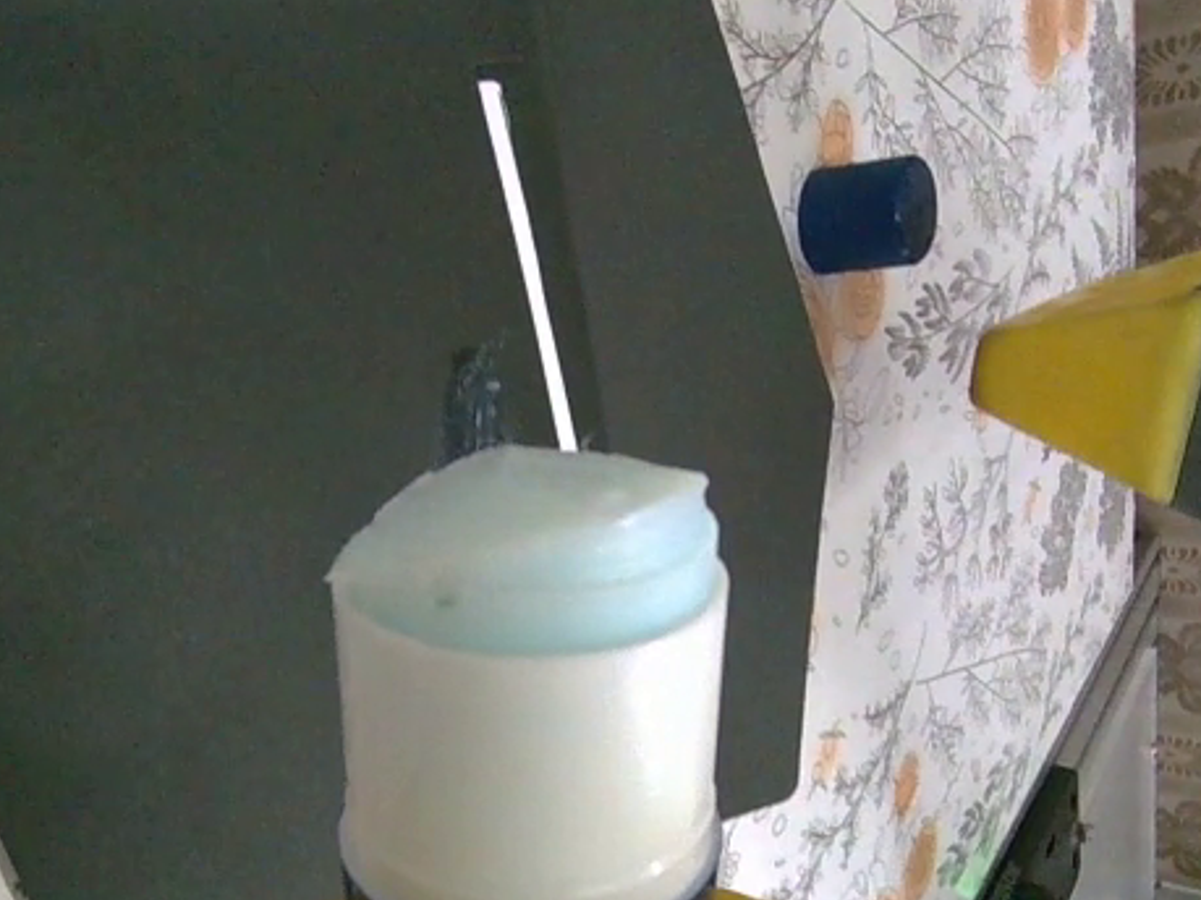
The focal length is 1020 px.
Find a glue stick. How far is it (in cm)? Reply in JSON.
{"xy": [529, 603], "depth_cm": 5.4}
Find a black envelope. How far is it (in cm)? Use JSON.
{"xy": [121, 262], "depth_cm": 12.2}
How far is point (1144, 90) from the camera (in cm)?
51.1
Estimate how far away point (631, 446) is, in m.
0.203
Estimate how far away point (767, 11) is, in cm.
22.5
